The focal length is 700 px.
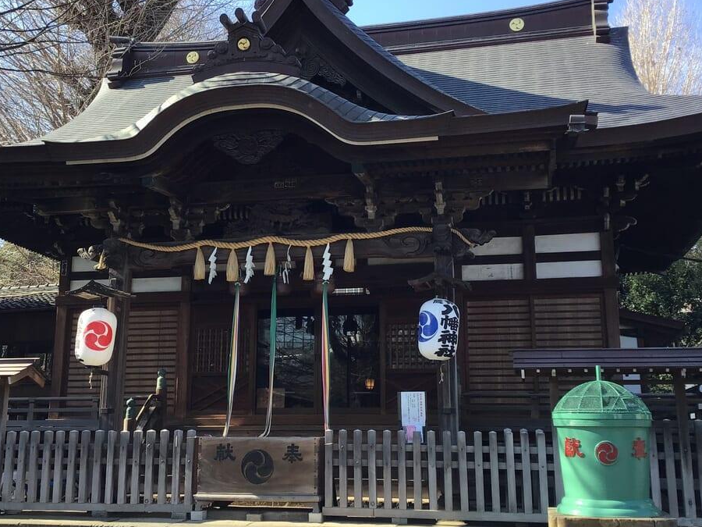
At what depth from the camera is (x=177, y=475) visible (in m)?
7.79

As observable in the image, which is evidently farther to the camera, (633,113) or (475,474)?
(633,113)

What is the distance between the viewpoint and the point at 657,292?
1929cm

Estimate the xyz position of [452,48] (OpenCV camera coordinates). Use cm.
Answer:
(200, -422, 1388)

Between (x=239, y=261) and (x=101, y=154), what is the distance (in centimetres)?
212

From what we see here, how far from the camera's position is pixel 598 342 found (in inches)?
377

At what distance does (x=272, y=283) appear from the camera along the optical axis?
33.1 feet

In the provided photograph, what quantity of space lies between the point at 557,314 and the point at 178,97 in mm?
5747

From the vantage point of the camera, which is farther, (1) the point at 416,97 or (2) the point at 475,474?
(1) the point at 416,97

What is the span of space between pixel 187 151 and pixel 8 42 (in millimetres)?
2414

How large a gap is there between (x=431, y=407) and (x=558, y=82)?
5.54 metres

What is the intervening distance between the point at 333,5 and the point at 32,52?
538 centimetres

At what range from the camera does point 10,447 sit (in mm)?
8029

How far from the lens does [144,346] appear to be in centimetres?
1086

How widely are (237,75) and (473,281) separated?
432 centimetres

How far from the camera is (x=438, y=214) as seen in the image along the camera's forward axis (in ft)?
28.2

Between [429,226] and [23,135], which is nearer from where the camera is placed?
[429,226]

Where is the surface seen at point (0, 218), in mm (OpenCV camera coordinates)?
(-5610, -725, 11008)

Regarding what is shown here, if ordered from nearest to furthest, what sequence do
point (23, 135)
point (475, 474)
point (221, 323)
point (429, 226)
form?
point (475, 474)
point (429, 226)
point (221, 323)
point (23, 135)

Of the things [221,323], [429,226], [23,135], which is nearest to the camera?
[429,226]

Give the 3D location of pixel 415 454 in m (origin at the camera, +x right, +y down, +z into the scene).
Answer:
(0.66, 1.98, 7.35)

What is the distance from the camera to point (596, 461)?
5.71 m

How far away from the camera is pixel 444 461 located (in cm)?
734
